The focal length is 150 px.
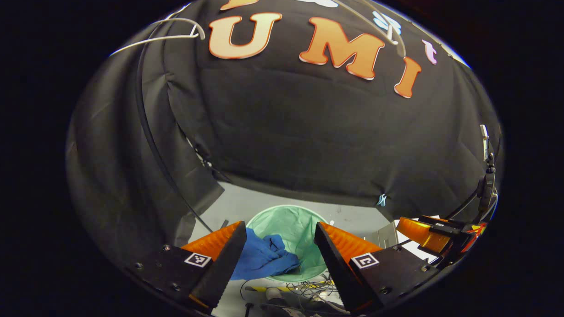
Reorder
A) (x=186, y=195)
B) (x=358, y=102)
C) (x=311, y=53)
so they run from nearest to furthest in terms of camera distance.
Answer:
(x=311, y=53), (x=358, y=102), (x=186, y=195)

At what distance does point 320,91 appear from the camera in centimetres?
55.9

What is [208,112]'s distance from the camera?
2.367 ft

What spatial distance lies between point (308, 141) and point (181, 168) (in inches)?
32.17

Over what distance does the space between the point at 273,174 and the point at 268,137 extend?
1.185ft

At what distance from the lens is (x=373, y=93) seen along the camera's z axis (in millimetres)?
479

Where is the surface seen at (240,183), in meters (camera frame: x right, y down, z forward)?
(-0.353, 0.233, 1.180)

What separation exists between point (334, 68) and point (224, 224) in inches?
49.96

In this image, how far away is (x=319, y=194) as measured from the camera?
1155mm

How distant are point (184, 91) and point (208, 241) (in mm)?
858

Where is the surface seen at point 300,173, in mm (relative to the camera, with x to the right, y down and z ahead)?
(128, 120, 999)

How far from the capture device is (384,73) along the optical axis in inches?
15.04

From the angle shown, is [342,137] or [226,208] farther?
[226,208]

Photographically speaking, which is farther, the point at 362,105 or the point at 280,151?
the point at 280,151

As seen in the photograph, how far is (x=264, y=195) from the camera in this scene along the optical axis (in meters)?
1.19

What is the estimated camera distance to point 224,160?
40.40 inches

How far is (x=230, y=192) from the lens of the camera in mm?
1152

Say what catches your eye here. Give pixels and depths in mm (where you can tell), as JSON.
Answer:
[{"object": "white wire hanger", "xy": [175, 37]}, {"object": "grey floor", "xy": [348, 215], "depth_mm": 1118}]
